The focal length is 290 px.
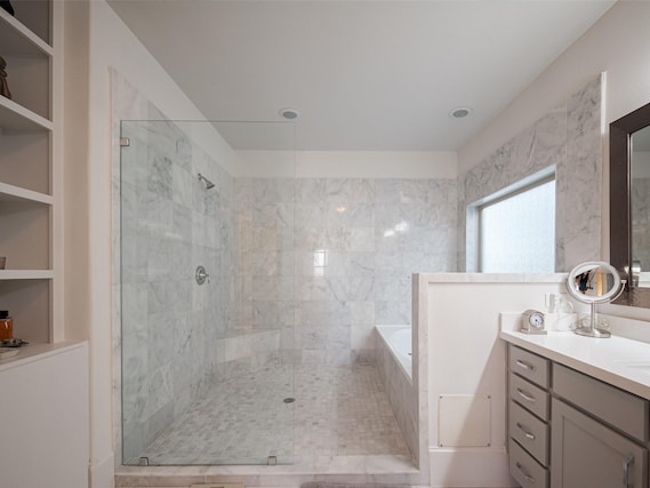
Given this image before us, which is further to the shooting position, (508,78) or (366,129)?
(366,129)

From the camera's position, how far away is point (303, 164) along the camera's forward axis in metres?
3.50

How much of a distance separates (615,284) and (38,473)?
2.63 meters

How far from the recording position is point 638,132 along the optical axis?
1314mm

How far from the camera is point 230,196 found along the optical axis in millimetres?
1930

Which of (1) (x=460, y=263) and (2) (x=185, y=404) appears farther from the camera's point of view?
(1) (x=460, y=263)

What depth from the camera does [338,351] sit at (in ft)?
11.0

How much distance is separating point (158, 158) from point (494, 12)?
209 centimetres

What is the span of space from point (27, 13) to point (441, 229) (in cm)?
359

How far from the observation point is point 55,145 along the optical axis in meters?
1.41

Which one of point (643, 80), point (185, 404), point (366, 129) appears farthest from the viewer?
point (366, 129)

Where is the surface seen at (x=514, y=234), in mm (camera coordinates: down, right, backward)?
(-87, 1796, -2637)

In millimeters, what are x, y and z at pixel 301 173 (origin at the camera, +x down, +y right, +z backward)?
(-858, -280, -3506)

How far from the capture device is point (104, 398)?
1511 mm

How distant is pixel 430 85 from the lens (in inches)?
84.5

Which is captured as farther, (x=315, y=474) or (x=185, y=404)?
(x=185, y=404)

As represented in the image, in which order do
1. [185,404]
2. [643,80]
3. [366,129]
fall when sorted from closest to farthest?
[643,80] → [185,404] → [366,129]

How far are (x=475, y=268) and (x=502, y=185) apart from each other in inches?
44.5

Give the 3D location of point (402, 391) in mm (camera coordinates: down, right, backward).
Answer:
(996, 530, -1924)

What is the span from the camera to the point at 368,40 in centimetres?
171

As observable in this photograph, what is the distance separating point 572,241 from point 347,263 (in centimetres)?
216

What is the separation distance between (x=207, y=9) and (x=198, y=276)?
151cm

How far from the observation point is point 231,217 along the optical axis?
6.23 ft
